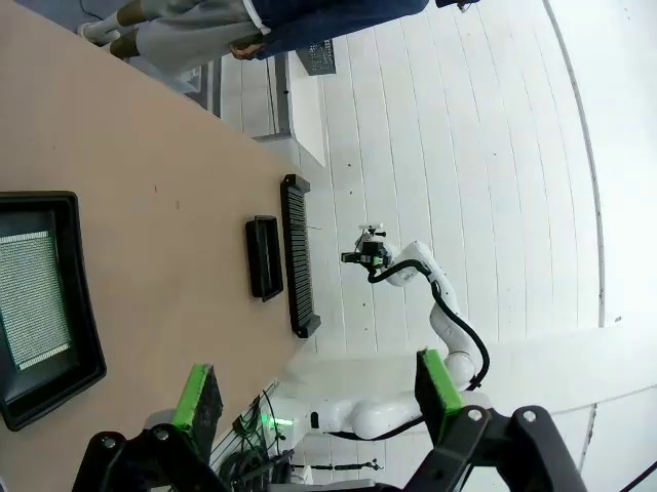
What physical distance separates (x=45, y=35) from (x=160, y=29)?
1060 millimetres

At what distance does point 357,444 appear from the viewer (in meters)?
2.303

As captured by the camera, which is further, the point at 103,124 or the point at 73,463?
the point at 103,124

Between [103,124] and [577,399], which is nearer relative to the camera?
[103,124]

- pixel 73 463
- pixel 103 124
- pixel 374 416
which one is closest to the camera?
pixel 73 463

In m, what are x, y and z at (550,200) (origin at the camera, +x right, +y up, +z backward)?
(1.397, 0.308, -2.003)

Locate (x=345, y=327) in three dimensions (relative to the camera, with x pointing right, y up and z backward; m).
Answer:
(0.121, -0.488, -2.293)

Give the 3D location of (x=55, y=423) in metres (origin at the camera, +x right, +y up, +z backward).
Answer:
(-0.266, -0.172, -0.267)

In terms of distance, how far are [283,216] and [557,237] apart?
1833mm

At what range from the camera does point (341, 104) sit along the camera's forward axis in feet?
7.368

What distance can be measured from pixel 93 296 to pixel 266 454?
3.119 ft

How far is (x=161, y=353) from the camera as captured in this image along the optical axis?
467 mm

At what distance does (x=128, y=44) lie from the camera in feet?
3.784

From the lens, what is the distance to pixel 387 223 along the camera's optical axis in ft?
7.301

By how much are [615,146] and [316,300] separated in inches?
88.82

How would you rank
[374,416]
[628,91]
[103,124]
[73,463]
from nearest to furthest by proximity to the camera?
1. [73,463]
2. [103,124]
3. [374,416]
4. [628,91]

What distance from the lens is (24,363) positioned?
0.804 ft

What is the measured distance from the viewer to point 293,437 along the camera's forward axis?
45.01 inches

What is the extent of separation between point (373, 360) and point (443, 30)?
219.5 cm

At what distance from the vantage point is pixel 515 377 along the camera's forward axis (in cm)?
205.1

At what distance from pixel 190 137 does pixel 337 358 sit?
195.8cm

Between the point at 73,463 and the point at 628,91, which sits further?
the point at 628,91

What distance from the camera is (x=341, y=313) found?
7.540ft
